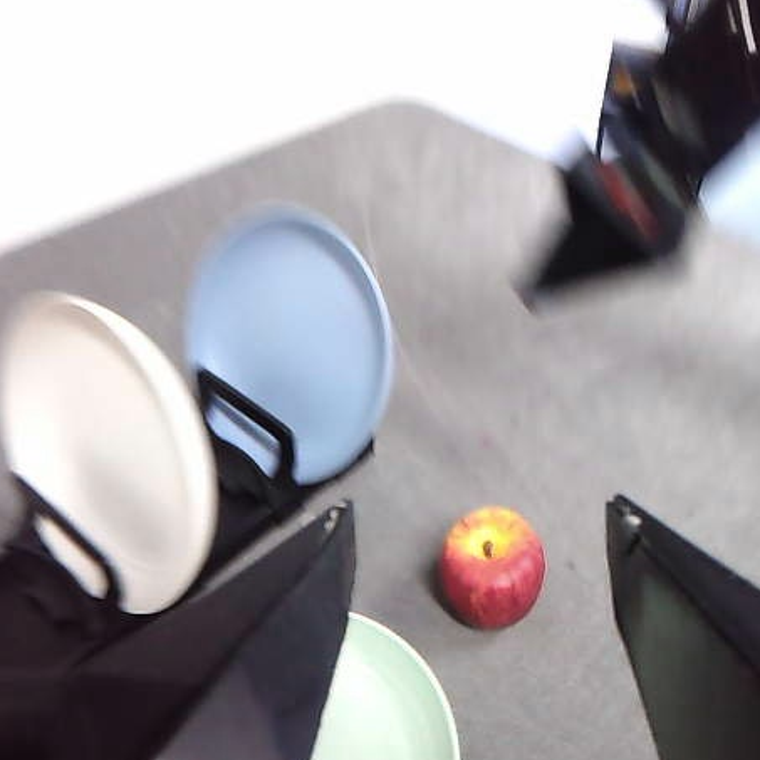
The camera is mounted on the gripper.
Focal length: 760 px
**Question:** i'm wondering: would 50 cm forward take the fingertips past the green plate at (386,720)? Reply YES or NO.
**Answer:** YES

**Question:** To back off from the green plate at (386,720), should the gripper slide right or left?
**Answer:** Right

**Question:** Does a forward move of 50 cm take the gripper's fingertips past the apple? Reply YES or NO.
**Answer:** YES

